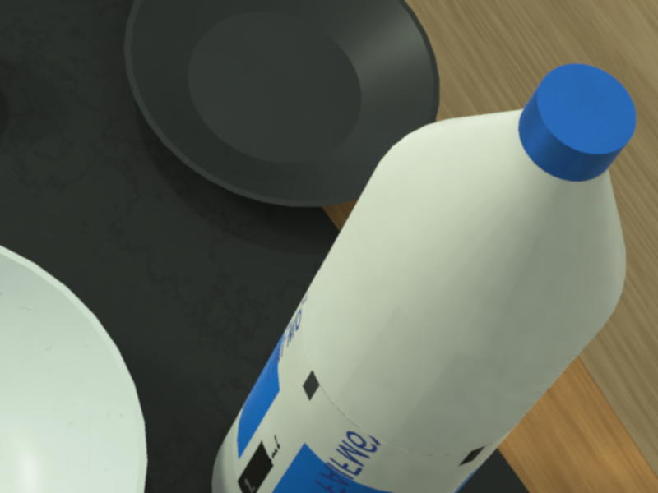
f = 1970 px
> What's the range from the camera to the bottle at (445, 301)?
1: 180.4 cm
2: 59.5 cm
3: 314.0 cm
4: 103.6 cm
2
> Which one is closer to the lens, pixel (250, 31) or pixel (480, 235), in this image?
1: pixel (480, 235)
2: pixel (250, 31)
1
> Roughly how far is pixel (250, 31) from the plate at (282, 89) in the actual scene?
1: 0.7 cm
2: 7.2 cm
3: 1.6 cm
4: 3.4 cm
4
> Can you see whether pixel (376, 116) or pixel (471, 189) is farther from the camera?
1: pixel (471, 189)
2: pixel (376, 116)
2
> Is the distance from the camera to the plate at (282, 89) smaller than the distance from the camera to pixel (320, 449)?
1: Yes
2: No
2
